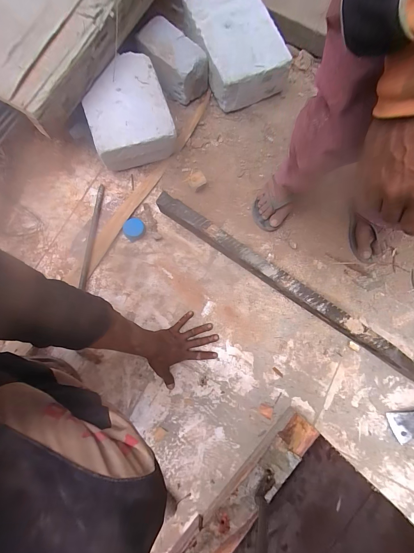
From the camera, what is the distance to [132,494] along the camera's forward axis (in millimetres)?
236

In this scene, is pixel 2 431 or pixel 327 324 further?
pixel 327 324

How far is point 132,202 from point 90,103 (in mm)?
241

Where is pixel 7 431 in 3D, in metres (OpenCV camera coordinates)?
(-0.211, 0.163, 0.260)

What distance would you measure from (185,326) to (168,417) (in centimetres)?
21.3

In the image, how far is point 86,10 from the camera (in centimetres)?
54.7

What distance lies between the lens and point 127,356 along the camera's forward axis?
0.610 m

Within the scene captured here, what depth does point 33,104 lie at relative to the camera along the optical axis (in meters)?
0.520

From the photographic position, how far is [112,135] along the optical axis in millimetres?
592

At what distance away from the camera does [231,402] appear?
59.3 centimetres

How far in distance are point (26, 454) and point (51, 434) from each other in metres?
0.024

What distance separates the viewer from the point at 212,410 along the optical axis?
1.933ft

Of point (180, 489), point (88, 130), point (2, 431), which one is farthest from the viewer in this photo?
point (88, 130)

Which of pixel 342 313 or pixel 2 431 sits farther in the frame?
pixel 342 313

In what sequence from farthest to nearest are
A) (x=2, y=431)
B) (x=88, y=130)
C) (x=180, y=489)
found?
(x=88, y=130)
(x=180, y=489)
(x=2, y=431)

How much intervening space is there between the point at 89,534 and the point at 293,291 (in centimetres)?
51.5

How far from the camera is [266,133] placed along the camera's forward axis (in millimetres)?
704

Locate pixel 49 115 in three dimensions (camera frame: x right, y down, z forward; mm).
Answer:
(-345, -352, 539)

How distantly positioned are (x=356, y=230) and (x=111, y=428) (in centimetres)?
67.6

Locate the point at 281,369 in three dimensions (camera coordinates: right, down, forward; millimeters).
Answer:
(184, 230, 607)

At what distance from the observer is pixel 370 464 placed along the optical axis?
1.878 ft

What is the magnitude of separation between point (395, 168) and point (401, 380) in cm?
61.0

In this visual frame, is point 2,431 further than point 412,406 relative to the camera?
No
